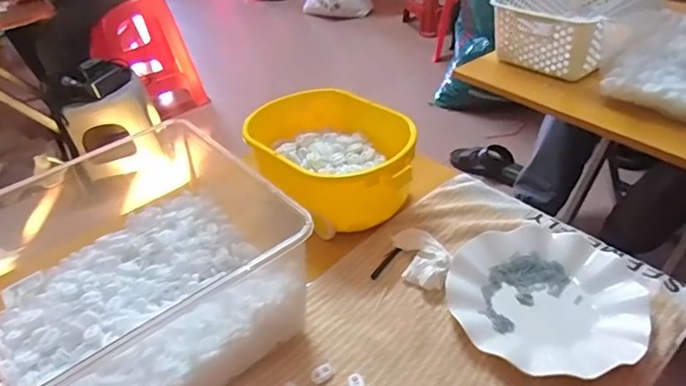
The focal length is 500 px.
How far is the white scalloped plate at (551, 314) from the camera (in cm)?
50.6
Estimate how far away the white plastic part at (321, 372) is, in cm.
47.0
